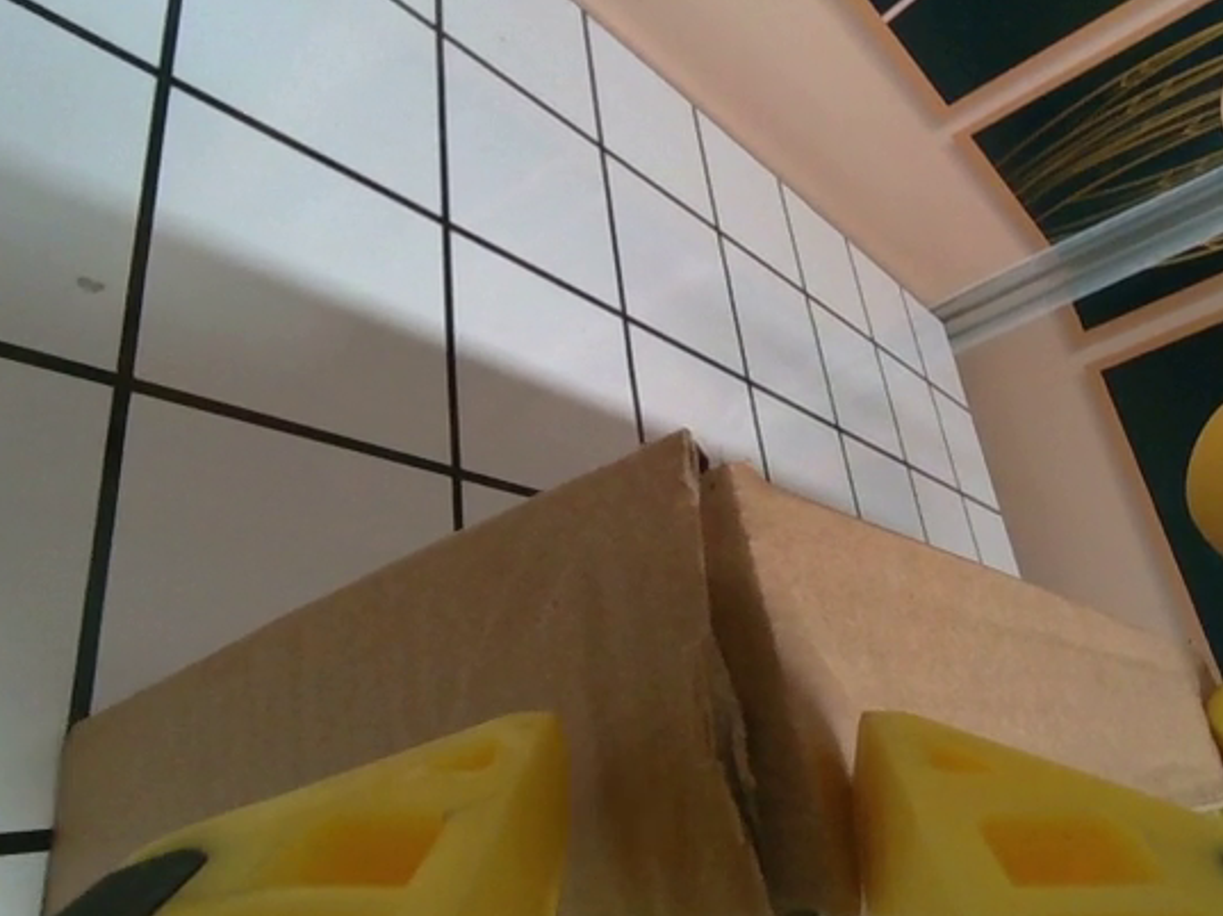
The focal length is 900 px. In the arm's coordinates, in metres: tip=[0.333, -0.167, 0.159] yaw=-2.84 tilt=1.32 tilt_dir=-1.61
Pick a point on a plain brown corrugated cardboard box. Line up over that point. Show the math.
Plain brown corrugated cardboard box: pixel (707, 623)
Where the gripper would land: (708, 757)
Gap right in the image ≈ -0.007 m
Gap up in the image ≈ 0.011 m
Image right, in the arm's axes = (cos(yaw), sin(yaw)) = (cos(-2.84), sin(-2.84)) = (-0.955, -0.297)
Image up, in the arm's axes = (-sin(yaw), cos(yaw)) = (0.297, -0.955)
Move = gap right × image right + gap up × image up = -0.007 × (-0.955, -0.297) + 0.011 × (0.297, -0.955) = (0.010, -0.008) m
New position = tip + move = (0.333, -0.167) + (0.010, -0.008) = (0.343, -0.175) m
Length of the move = √(0.010² + (-0.008)²) = 0.013 m
Already lined up (within 0.02 m)? 0.013 < 0.02, so yes
